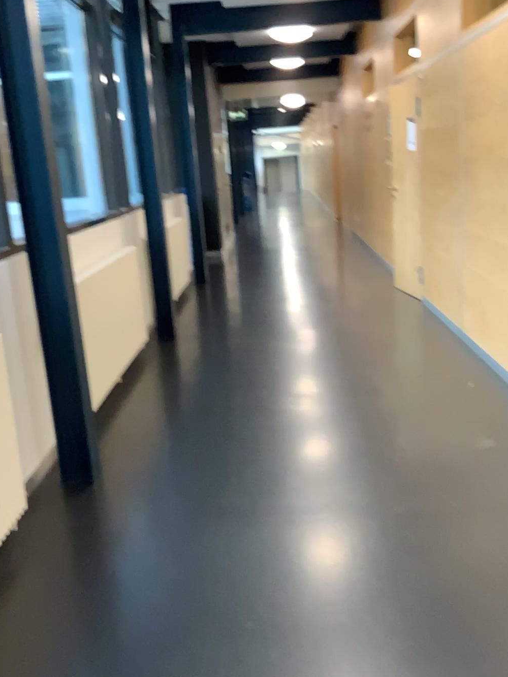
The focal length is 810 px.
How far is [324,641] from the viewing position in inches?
95.5

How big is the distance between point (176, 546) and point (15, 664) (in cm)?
84

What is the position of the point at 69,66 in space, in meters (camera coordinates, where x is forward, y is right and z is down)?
(3.61, -0.80, -1.18)

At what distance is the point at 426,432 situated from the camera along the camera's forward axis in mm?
4101

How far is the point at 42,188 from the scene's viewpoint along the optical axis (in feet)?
11.6

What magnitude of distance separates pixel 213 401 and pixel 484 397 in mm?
1562

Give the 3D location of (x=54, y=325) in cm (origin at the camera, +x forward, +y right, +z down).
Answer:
(371, -91, -6)

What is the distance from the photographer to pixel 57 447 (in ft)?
12.5

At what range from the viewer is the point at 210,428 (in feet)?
14.6

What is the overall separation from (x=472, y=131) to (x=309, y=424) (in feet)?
7.03

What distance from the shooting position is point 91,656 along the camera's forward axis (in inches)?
95.9

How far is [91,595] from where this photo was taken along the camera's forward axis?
9.14 feet

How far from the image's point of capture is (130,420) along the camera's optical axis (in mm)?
4737

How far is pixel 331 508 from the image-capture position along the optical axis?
3.34 m

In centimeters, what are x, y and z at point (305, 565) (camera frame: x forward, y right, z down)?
(289, 18, 81)
